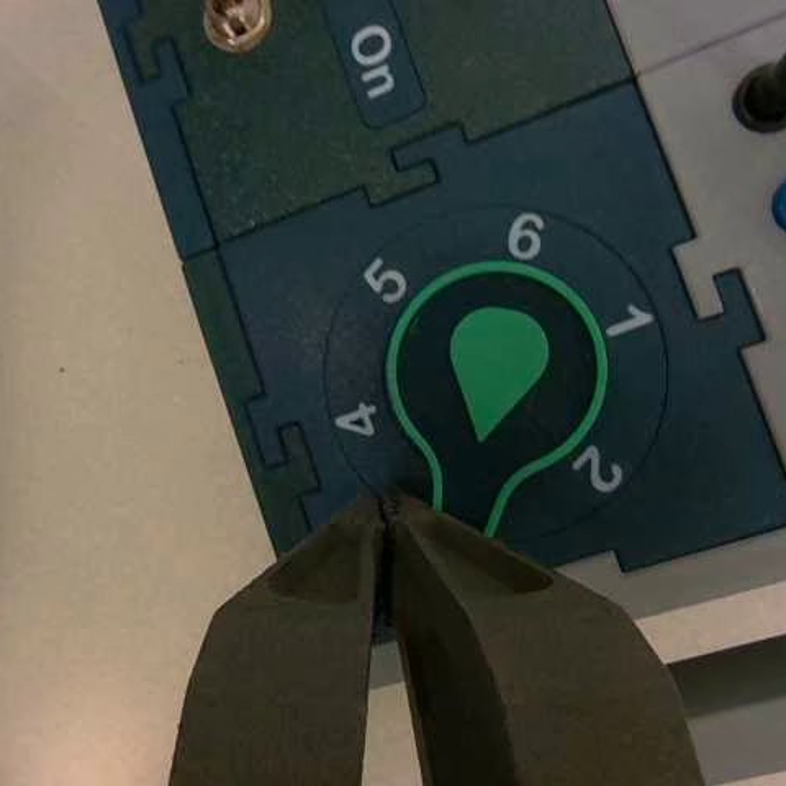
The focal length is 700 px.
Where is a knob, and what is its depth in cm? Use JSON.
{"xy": [495, 370], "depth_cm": 13.5}
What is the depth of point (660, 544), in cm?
14.4
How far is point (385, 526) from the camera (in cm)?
12.1
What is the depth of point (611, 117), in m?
0.147
